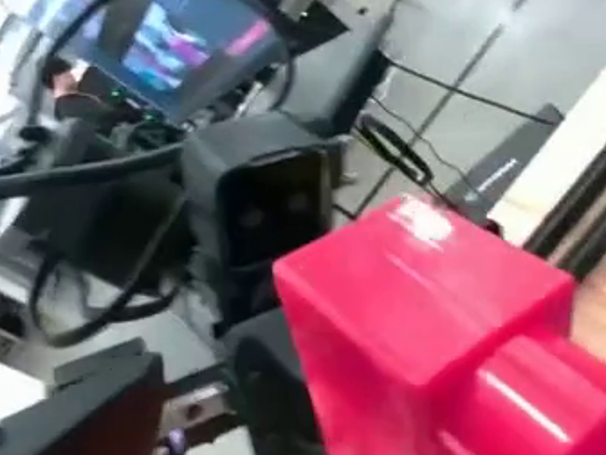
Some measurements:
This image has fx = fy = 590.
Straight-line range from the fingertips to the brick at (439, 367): 3.6 cm.
